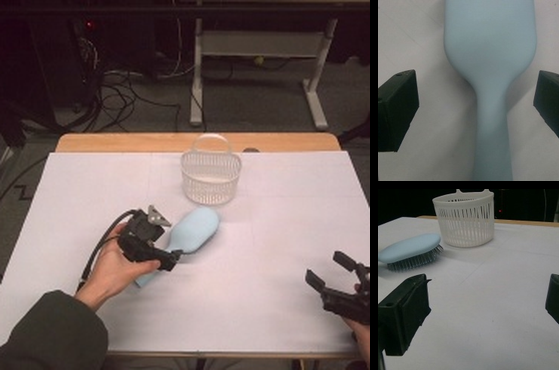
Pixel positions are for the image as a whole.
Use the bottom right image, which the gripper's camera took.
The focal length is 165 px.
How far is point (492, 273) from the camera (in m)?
0.260
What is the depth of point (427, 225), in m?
0.530
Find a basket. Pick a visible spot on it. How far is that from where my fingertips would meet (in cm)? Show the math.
Where the fingertips would meet: pixel (487, 288), depth ≈ 11.2 cm
Basket: pixel (464, 220), depth ≈ 31.3 cm
Ahead = object depth − fingertip depth = 31.3 − 11.2 = 20.1 cm
Right of the fingertips ≈ -2.8 cm
Down from the fingertips ≈ -11.8 cm
Total distance = √(ahead² + right² + down²) = √(20.1² + (-2.8)² + (-11.8)²) = 23.5 cm
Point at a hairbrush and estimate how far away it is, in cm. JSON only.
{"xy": [384, 256], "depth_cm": 28.2}
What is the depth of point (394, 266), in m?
0.312
